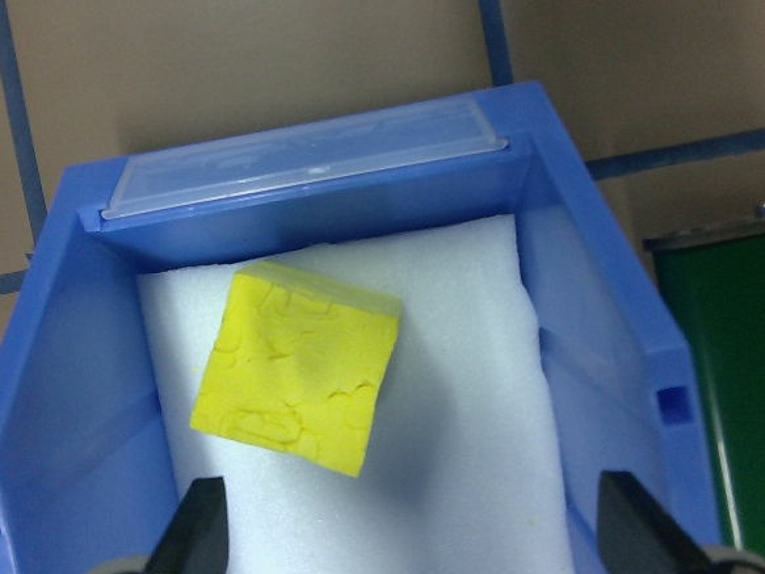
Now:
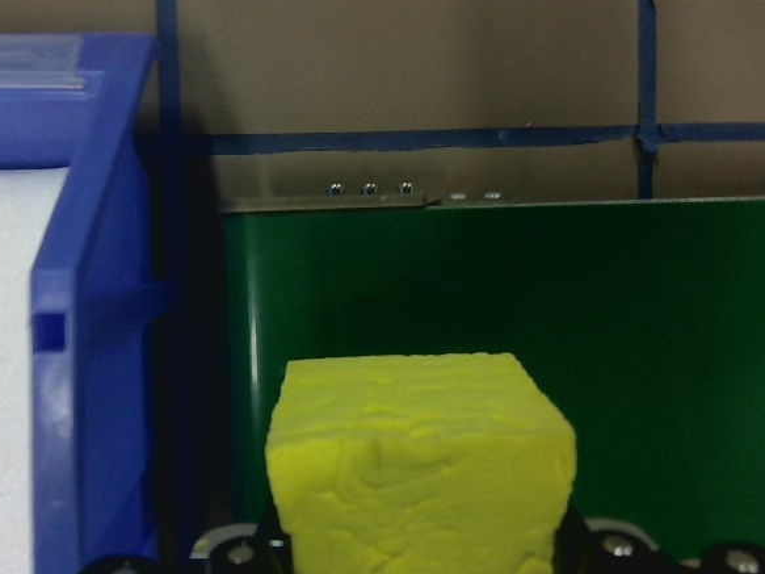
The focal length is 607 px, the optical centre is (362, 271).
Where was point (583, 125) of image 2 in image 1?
out of view
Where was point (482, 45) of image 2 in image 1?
out of view
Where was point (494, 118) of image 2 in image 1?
out of view
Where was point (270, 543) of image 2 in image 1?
on the gripper
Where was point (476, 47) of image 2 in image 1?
out of view
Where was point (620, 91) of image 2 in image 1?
out of view
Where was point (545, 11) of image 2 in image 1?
out of view
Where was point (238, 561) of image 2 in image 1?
on the gripper
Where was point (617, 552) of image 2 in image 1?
on the gripper
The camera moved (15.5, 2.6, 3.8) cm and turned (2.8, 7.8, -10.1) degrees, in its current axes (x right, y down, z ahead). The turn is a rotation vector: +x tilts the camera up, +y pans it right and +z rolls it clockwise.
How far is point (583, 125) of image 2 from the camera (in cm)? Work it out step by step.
Match in image 1: out of view, so can't triangulate
Depth by eye ≈ 33.5 cm
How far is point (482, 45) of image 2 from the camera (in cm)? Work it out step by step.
Match in image 1: out of view, so can't triangulate
Depth by eye ≈ 33.0 cm
